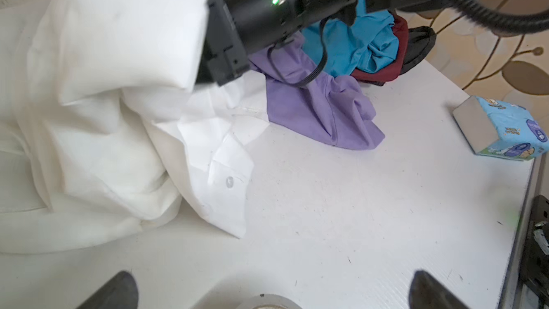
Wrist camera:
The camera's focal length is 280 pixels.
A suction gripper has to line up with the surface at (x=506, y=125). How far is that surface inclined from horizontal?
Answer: ~5°
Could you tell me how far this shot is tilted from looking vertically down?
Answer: ~38°
